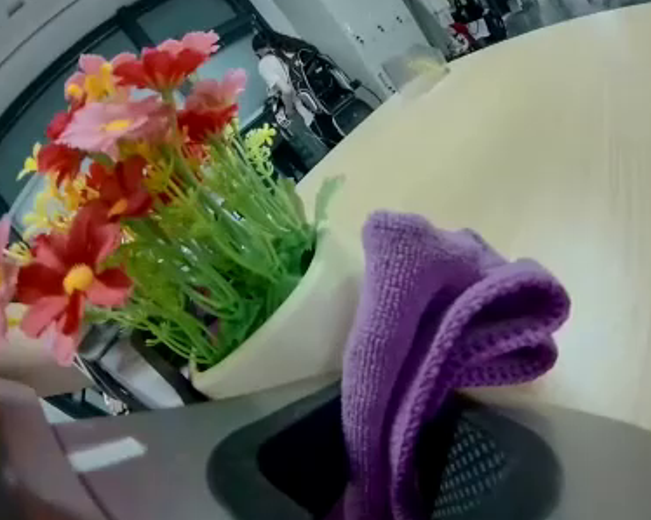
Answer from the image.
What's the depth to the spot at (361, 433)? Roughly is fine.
It's about 8 centimeters away.
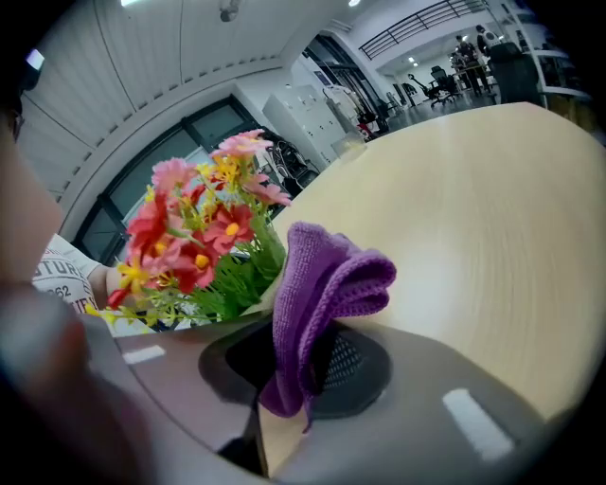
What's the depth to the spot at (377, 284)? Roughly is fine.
It's about 9 centimeters away.
